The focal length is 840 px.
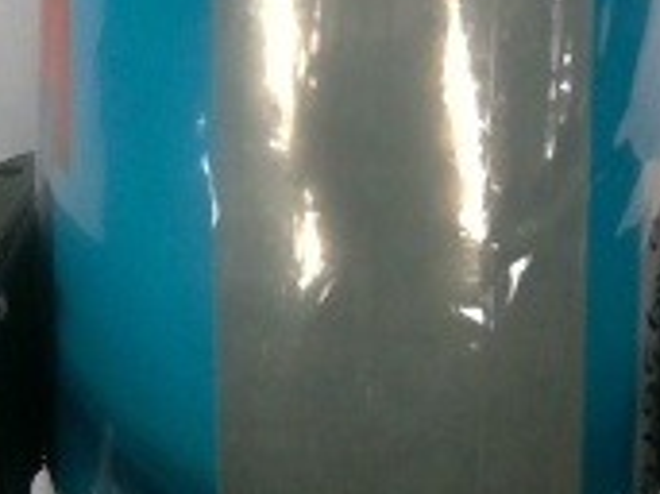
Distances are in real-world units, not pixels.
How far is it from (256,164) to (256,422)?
0.065 feet

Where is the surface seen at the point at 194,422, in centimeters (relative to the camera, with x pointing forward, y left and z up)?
(6.6, 1.1, -1.4)

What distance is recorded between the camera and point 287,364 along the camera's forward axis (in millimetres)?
63

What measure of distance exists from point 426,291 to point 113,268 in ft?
0.08

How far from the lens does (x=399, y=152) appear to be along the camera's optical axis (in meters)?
0.06

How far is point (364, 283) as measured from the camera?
6.2 centimetres

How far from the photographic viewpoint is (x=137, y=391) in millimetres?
67

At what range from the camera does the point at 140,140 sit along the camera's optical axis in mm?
63

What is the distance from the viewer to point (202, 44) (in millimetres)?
60

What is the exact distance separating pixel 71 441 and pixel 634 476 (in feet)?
0.16

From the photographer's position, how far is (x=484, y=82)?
0.198ft

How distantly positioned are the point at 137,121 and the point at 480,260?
2.8 cm

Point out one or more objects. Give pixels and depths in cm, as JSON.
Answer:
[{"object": "roll", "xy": [349, 94], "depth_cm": 6.0}]

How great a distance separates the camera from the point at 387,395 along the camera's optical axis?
0.06 m

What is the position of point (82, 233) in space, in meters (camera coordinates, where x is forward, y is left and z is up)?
(0.068, 0.021, 0.001)
